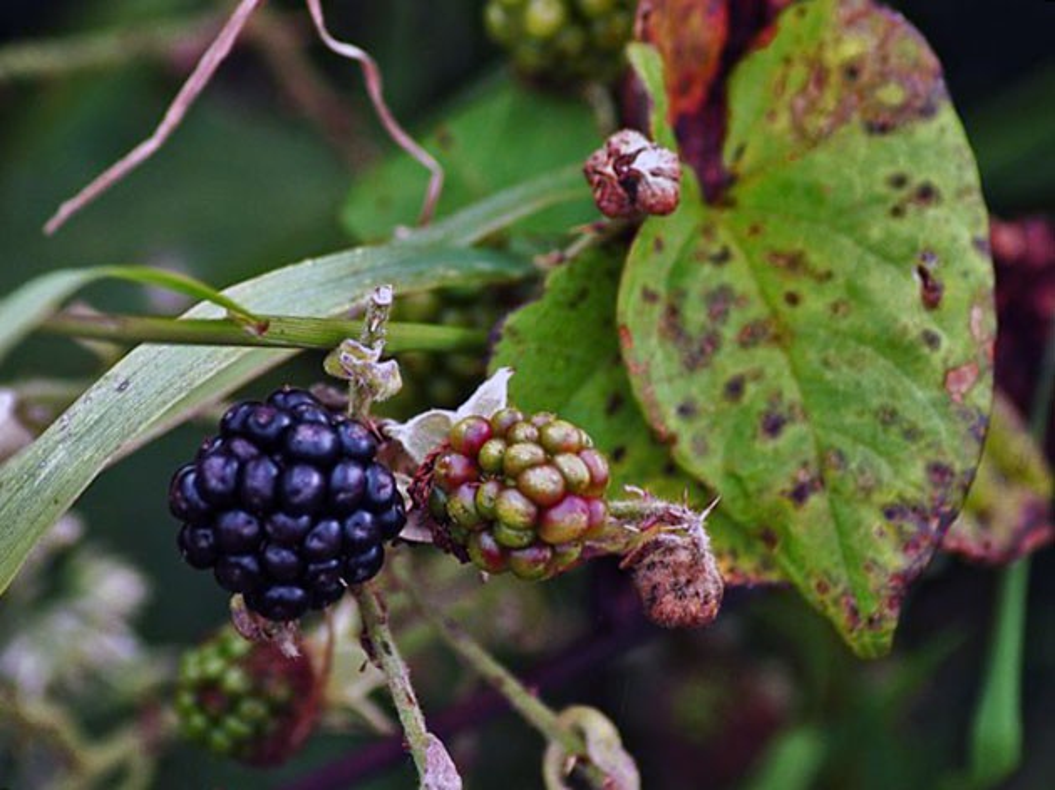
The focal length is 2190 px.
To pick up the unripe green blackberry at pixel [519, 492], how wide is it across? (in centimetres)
1.4 centimetres

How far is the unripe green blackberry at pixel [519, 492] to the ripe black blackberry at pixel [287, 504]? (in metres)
0.019 metres

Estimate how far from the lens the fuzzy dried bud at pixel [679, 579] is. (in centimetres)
17.7 centimetres

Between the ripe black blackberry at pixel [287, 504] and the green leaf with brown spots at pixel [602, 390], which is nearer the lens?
the ripe black blackberry

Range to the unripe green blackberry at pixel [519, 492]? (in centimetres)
17.4 centimetres

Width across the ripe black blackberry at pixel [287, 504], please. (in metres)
0.018 metres

